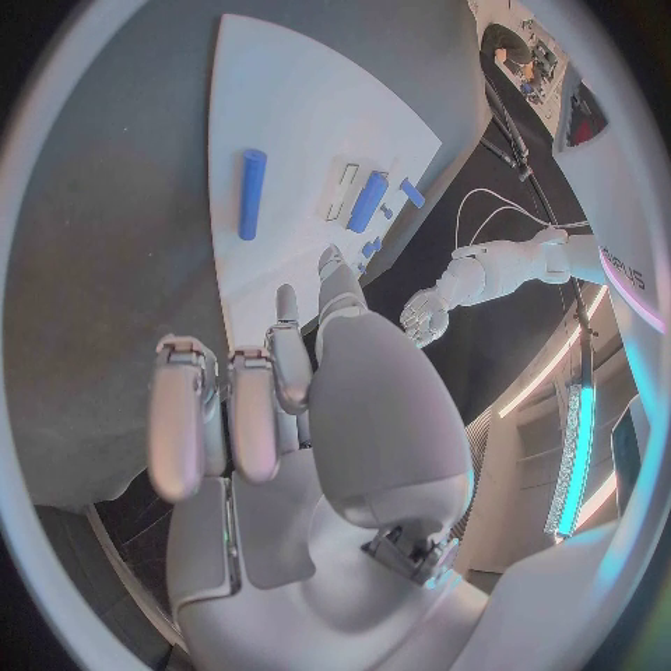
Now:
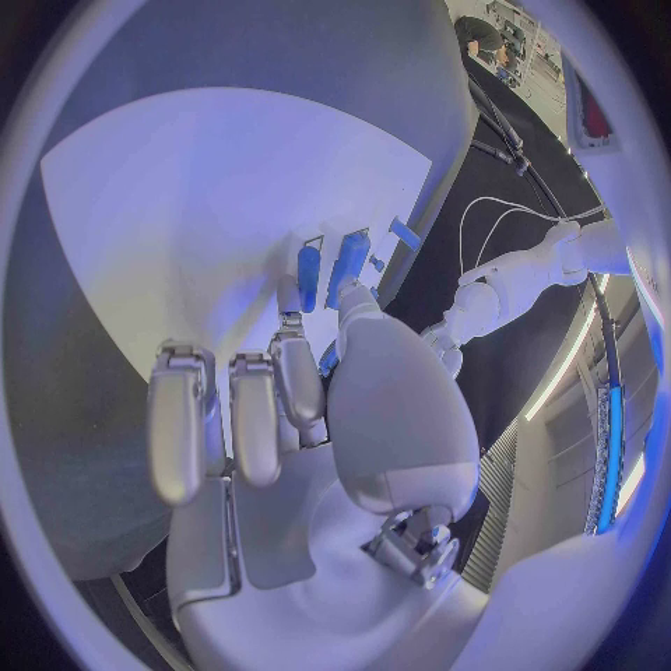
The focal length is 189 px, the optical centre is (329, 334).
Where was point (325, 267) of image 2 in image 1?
[354, 192]
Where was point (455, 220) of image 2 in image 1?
[456, 201]
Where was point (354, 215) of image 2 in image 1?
[378, 162]
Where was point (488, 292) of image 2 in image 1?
[477, 268]
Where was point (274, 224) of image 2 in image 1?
[332, 145]
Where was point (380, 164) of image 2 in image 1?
[402, 130]
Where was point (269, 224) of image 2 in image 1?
[329, 143]
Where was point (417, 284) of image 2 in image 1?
[413, 254]
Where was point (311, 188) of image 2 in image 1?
[357, 129]
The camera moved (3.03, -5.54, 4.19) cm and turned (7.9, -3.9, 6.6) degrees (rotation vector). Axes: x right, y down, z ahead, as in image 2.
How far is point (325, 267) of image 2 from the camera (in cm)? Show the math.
Match in image 1: (354, 192)
Lens distortion: too large to triangulate
Depth by eye ≈ 15.3 cm
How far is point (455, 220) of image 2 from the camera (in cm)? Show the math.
Match in image 1: (456, 201)
Lens distortion: too large to triangulate
Depth by eye ≈ 54.8 cm
